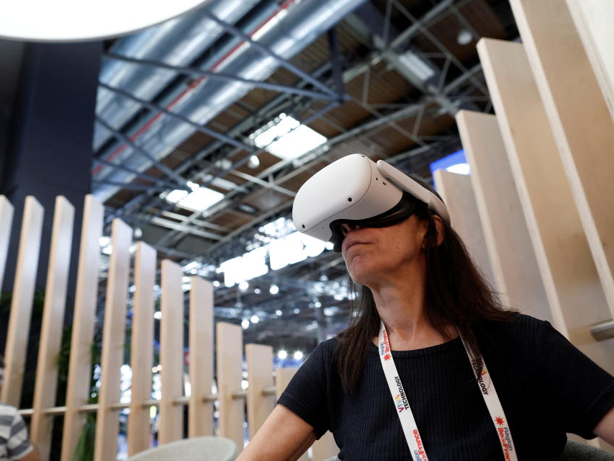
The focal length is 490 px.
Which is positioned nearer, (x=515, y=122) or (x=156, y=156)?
(x=515, y=122)

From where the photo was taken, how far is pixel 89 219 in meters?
3.03

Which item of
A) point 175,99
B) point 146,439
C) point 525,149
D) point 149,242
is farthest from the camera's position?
point 149,242

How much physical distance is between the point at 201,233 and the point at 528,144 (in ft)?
28.6

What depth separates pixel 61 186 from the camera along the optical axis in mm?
3881

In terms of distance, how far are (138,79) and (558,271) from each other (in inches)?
184

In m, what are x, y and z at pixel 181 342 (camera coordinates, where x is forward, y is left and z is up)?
(2.55, 0.66, -0.59)

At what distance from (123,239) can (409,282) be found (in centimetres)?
234

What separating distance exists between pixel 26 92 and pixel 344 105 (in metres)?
3.71

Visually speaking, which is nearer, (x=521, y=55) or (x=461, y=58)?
(x=521, y=55)

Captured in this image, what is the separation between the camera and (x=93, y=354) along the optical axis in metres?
2.84

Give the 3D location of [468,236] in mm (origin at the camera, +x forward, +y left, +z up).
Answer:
(1674, -557, -21)

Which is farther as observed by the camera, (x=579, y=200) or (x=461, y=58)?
(x=461, y=58)

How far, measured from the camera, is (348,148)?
7309 mm

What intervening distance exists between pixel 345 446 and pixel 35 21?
176cm

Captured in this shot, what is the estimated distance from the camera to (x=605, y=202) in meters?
1.22

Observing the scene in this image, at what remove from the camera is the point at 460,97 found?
5.93m

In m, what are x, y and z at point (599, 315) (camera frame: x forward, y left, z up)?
(1.37, -0.82, -0.24)

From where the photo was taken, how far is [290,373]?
1816 millimetres

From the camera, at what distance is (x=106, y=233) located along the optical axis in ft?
28.8

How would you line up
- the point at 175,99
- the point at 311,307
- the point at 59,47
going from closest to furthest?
the point at 59,47, the point at 175,99, the point at 311,307

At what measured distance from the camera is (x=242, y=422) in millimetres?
2152

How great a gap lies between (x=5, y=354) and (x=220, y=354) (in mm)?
1808
